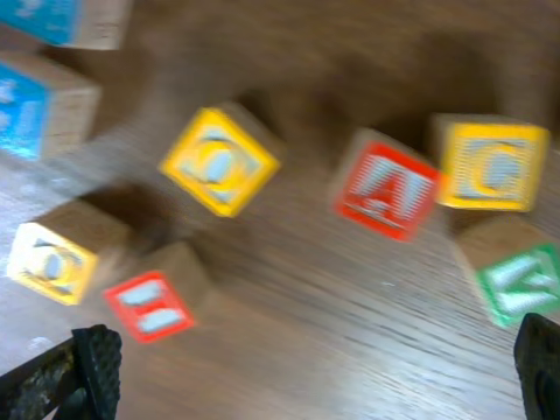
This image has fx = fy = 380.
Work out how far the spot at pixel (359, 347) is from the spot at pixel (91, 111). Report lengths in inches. 6.7
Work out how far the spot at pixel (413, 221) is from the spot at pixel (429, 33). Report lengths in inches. 2.8
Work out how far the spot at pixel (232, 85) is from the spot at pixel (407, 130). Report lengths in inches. 2.9
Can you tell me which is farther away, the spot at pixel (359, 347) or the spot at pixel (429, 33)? spot at pixel (359, 347)
